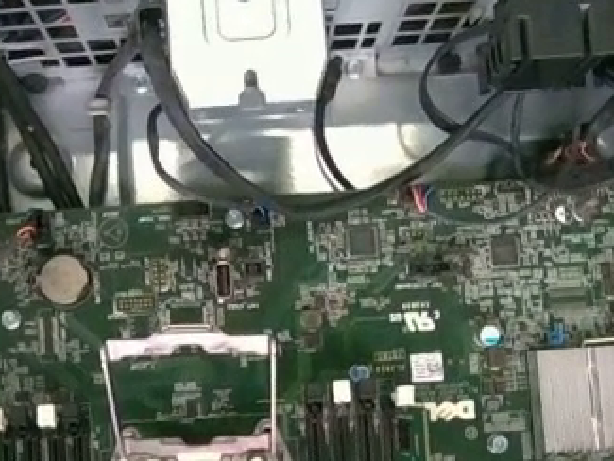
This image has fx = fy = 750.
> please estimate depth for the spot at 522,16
about 10.0 inches
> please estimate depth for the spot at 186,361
about 11.7 inches
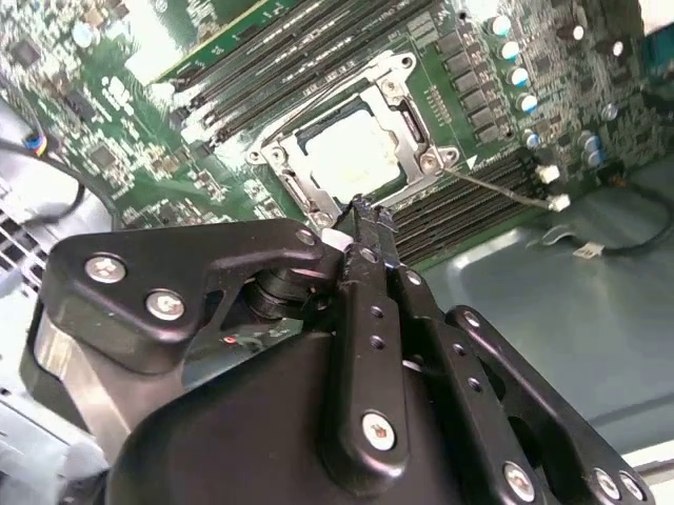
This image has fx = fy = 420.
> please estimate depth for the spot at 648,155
about 9.1 inches
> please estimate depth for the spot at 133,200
about 9.7 inches
